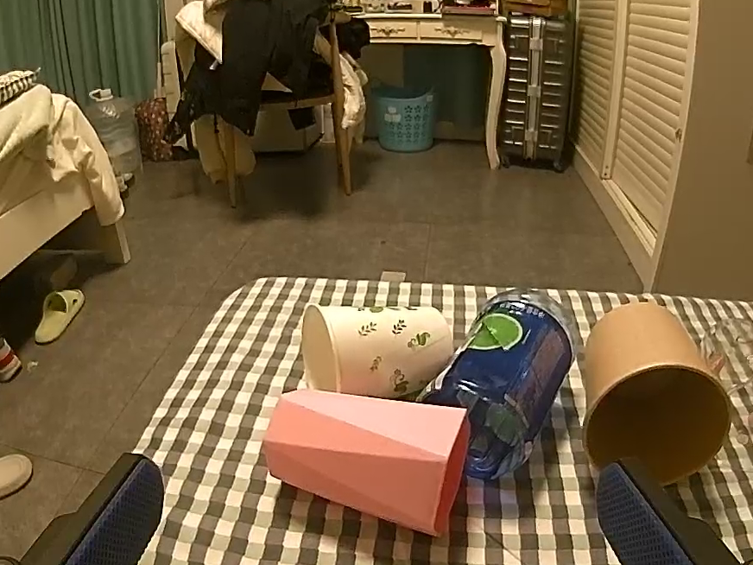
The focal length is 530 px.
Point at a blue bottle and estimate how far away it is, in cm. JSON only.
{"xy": [510, 366], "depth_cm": 27.5}
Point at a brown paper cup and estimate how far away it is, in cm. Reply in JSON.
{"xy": [659, 409], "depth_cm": 30.1}
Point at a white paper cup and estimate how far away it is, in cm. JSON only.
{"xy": [362, 351], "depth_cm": 30.1}
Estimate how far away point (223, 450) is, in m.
0.305
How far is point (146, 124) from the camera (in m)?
2.554
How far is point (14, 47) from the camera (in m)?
2.456
